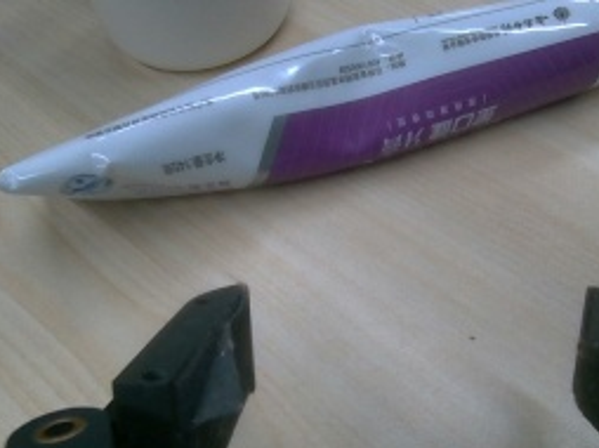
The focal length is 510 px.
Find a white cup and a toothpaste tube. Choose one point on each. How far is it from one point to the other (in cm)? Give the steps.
White cup: pixel (178, 34), depth ≈ 17.1 cm
Toothpaste tube: pixel (383, 88), depth ≈ 14.6 cm
Offset in the image plane ≈ 7.4 cm
Depth offset = 17.1 - 14.6 = 2.5 cm
Straight-line distance = √(offset in the image plane² + depth offset²) = √(7.4² + 2.5²) = 7.8 cm
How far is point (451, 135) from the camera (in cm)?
15.9
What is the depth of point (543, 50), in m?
0.149
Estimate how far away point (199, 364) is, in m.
0.072
